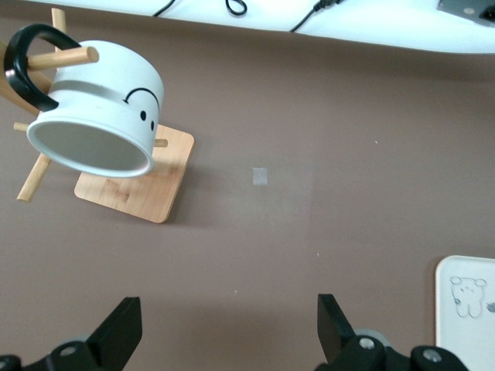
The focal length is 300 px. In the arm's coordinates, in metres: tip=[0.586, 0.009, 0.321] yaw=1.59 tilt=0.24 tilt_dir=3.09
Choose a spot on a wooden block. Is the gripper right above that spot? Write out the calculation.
Wooden block: at (145, 197)
Where the gripper would land: (241, 258)
Error right in the picture ≈ -0.157 m
Error up in the picture ≈ 0.101 m
Picture right, in the arm's axes = (cos(yaw), sin(yaw)) = (cos(1.59), sin(1.59)) = (-0.019, 1.000)
Picture up, in the arm's axes = (-sin(yaw), cos(yaw)) = (-1.000, -0.019)
Move = error right · picture right + error up · picture up = -0.157 · (-0.019, 1.000) + 0.101 · (-1.000, -0.019) = (-0.098, -0.159) m
Goal = tip + move = (0.586, 0.009) + (-0.098, -0.159) = (0.488, -0.150) m
Distance to move = √((-0.098)² + (-0.159)²) = 0.187 m
Lined up (within 0.02 m)? 0.187 ≥ 0.02, so no
